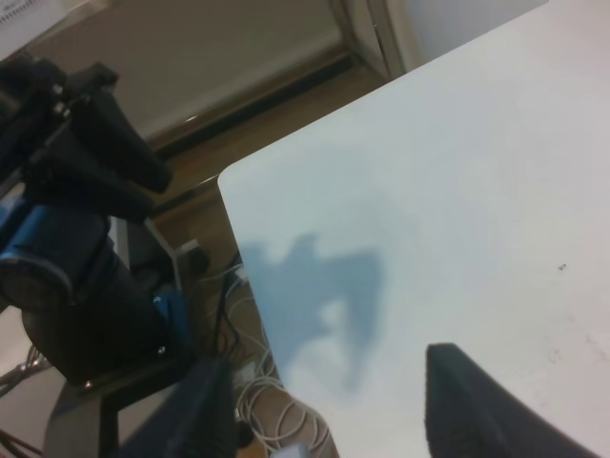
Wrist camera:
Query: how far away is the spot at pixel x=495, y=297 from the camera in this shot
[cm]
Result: 46.6 centimeters.
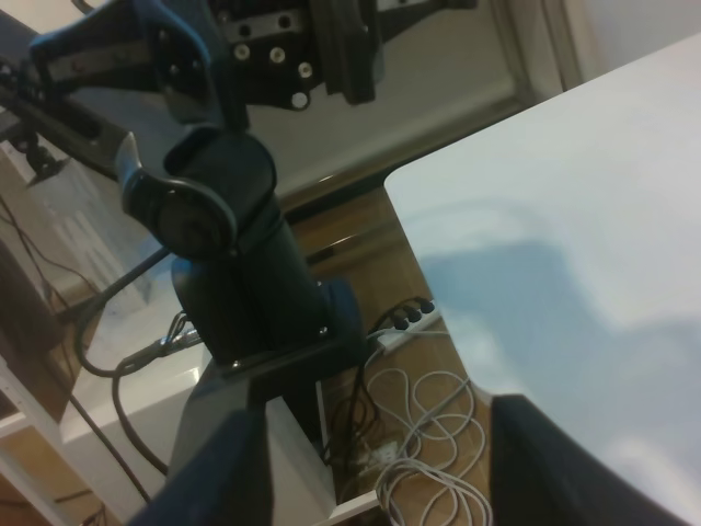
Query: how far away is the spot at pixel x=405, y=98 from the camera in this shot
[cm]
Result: 317.3 centimeters.
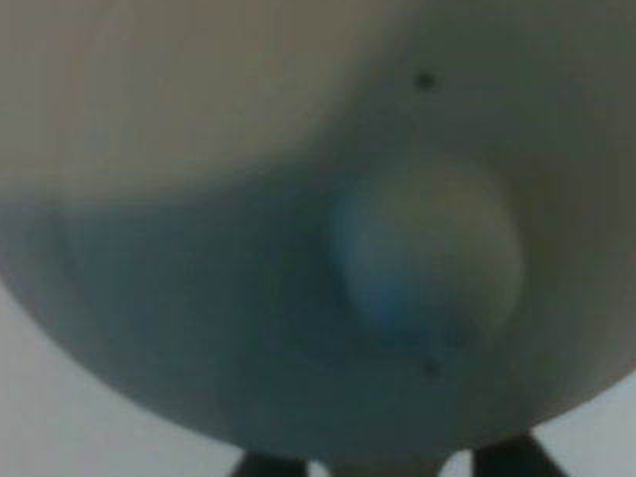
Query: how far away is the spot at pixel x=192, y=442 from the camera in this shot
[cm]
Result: 18.8 centimeters.
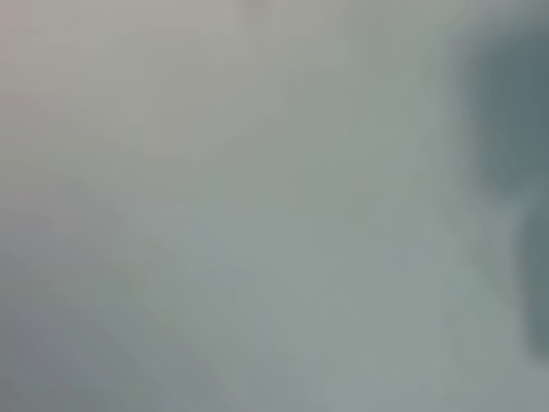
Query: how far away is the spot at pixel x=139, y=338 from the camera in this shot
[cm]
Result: 17.9 centimeters.
